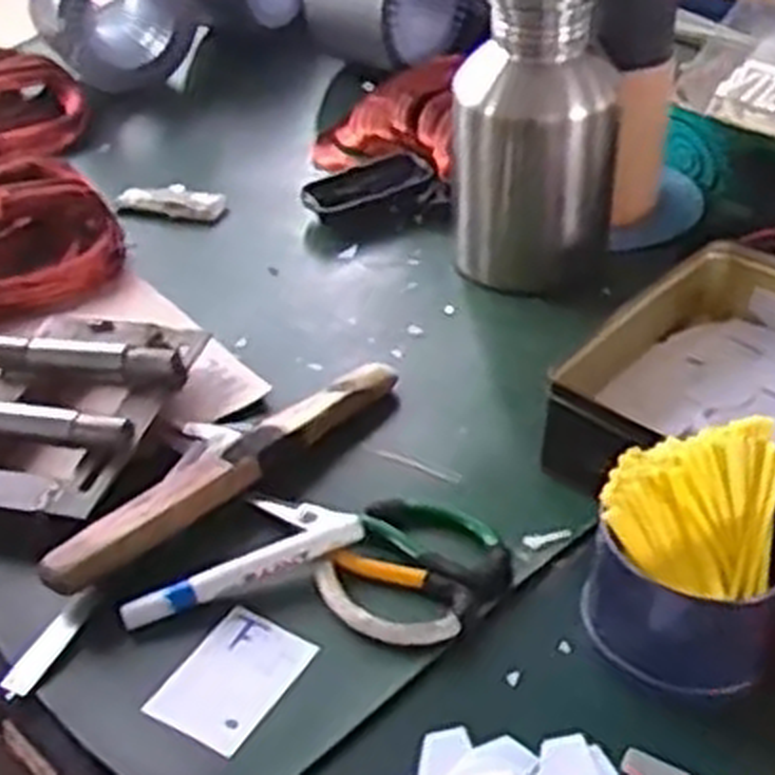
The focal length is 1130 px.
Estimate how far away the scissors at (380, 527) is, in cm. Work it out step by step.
Edge pixels: (247, 498), (513, 575)
Physical span parallel to the image plane ~ 15.8 cm
Apparent span = sqrt((513 - 247)**2 + (575 - 498)**2) = 277 px
Depth = focal length * physical span / apparent span = 1130 * 15.8 / 277 = 64.5 cm
